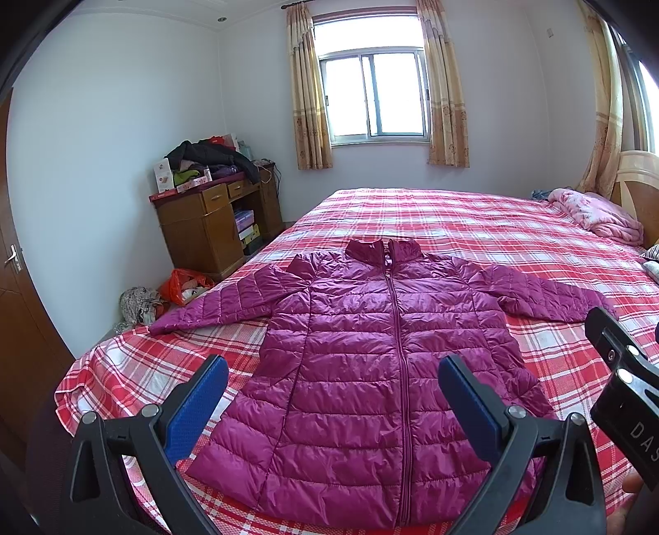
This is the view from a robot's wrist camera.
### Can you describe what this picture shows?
A purple quilted jacket lies spread out on a bed with a red and white plaid cover, with black grippers in the foreground and a cluttered wooden desk and a curtained window behind.

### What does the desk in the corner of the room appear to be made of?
It appears to be made of brown wood.

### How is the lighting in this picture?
Bright daylight, with the windows overexposed.

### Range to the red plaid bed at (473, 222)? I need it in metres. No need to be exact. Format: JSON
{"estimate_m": 0.85}

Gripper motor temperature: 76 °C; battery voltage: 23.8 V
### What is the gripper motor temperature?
The gripper motor temperature is 76 °C.

